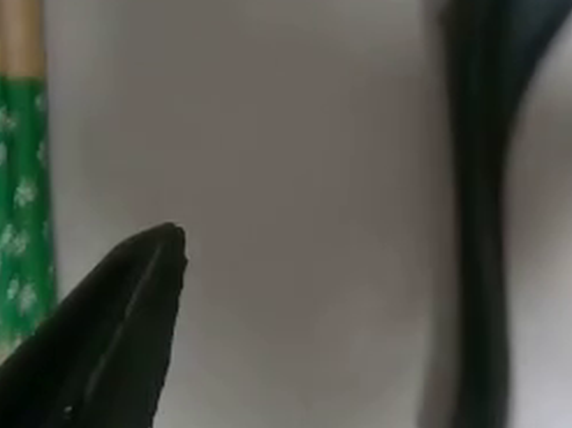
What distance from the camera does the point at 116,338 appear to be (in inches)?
3.93

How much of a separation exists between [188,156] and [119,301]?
0.280 feet

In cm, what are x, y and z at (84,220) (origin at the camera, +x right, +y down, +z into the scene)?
(-4.5, 0.2, 18.7)

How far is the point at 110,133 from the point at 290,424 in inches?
3.19

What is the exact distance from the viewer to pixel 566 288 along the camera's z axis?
0.181m

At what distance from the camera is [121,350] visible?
10.0 cm

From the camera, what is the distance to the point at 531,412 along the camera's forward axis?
18.1cm

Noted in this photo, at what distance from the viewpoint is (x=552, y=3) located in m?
0.169

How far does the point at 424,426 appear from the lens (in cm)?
18.2

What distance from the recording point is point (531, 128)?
18.4 centimetres

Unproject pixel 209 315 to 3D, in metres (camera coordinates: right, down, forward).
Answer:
(-0.017, 0.024, 0.186)

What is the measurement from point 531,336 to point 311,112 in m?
0.077

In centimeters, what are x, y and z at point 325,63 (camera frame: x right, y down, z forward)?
(1.0, -3.6, 18.6)

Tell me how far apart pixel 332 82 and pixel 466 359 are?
74 millimetres

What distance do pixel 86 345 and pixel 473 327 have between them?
0.343 ft

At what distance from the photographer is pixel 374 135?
0.606 ft

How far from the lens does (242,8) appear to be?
0.187 m

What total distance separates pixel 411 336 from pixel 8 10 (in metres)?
0.117
